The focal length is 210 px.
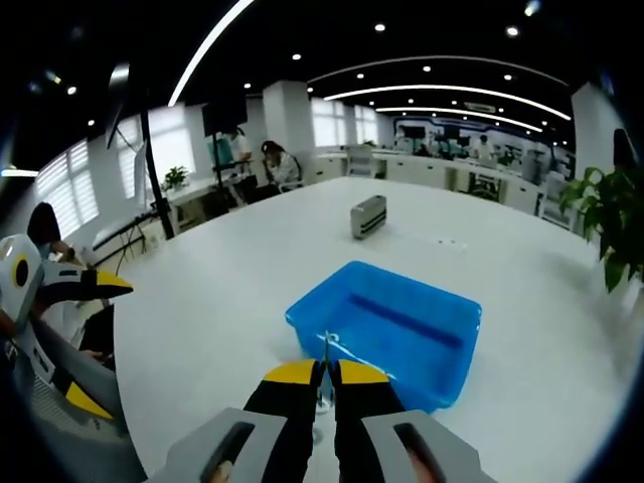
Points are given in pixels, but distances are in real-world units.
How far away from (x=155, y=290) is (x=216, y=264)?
0.15 meters

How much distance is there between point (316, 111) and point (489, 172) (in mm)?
4385

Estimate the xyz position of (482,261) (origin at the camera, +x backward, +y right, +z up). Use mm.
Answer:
(-325, 301, -7)

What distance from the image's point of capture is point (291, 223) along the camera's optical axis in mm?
549

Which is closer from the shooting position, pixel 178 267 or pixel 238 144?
pixel 178 267

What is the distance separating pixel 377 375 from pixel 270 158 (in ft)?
7.63

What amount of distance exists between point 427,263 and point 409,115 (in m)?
6.32

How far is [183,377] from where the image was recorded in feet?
0.57

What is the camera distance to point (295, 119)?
3.50 metres

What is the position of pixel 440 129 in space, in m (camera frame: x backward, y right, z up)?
(-4.286, 3.067, 3.404)

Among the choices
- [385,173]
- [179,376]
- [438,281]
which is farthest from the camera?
[385,173]

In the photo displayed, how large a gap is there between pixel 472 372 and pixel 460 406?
0.04m

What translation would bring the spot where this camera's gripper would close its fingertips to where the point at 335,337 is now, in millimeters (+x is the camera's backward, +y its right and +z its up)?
(-98, 8, -27)

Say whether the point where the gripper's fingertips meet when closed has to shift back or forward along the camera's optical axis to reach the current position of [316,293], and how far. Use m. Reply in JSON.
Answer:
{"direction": "forward", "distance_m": 0.098}

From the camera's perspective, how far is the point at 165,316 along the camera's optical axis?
0.859 feet

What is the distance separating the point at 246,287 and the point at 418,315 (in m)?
0.26

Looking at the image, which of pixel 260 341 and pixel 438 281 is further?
pixel 438 281

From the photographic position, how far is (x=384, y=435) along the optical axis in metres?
0.04

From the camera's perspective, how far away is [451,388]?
11.2 cm

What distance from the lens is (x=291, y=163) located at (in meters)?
2.16

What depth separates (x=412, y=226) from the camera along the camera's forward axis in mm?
475

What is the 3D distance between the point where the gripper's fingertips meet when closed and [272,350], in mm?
118

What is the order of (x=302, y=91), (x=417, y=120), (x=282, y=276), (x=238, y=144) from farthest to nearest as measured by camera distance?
(x=417, y=120) > (x=302, y=91) > (x=238, y=144) > (x=282, y=276)

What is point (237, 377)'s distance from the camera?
0.18 meters

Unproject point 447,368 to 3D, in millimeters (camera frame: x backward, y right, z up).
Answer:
(-169, 125, -114)

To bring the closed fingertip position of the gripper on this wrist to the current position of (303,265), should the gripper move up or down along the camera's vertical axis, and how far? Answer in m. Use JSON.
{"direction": "up", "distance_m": 0.048}
